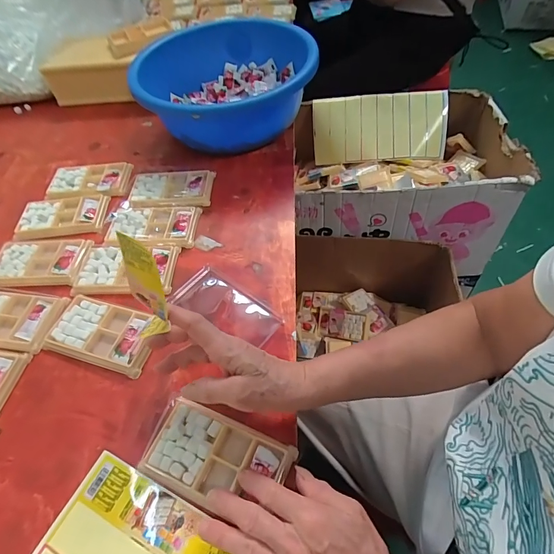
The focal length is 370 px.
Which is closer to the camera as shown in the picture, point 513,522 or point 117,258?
point 513,522

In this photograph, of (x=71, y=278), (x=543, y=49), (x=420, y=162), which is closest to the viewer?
(x=71, y=278)

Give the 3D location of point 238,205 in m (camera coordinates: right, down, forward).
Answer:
(-0.061, -0.112, 0.582)

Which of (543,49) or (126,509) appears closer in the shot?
(126,509)

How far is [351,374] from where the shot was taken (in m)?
0.330

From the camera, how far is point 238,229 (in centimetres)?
55.4

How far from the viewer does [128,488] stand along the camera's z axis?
355 mm

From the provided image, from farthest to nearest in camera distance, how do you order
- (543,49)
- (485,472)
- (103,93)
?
(543,49) → (103,93) → (485,472)

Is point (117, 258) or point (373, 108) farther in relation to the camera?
point (373, 108)

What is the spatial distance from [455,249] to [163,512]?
2.595 feet

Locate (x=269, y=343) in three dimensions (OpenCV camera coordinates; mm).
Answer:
(-9, 78, 431)

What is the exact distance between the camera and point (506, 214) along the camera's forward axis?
0.784 m

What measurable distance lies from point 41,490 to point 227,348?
0.245 meters

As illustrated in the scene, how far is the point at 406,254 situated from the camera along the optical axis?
0.821 meters

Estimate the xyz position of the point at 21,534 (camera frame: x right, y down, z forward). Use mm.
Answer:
(-237, 239, 341)

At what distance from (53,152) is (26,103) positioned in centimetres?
23.3

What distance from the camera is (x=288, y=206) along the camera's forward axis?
568 mm

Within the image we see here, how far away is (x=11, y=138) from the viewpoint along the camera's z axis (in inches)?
29.50

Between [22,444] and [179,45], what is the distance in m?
0.716

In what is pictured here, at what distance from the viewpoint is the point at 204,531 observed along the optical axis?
0.998ft

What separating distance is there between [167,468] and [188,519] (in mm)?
49

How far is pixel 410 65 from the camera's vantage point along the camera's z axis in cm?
106.9

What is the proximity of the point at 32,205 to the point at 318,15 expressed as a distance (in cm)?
155.2
